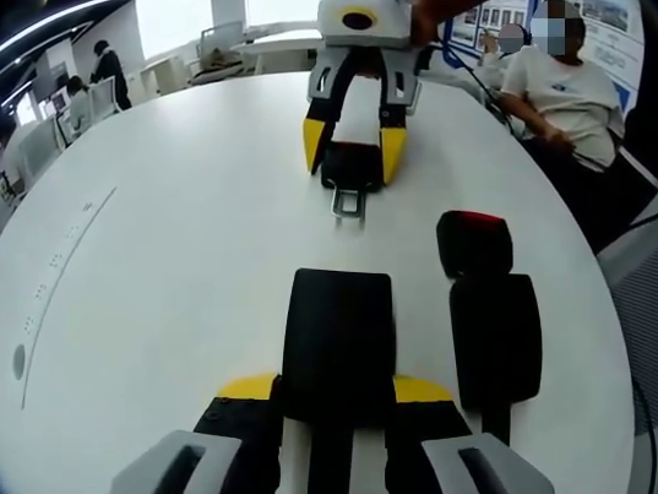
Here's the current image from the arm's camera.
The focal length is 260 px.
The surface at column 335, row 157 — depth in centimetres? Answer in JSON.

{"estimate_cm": 20.9}

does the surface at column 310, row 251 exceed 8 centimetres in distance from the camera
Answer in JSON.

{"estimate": true}

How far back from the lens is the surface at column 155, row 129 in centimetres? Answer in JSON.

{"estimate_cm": 35.7}

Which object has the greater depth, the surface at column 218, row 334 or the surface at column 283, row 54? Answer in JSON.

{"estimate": "surface at column 283, row 54"}

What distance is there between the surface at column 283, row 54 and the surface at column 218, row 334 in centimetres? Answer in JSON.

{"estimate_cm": 237.7}

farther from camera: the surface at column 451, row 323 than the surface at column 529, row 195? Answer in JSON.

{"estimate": false}

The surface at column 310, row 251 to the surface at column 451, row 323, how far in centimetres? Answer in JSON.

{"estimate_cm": 10.4}

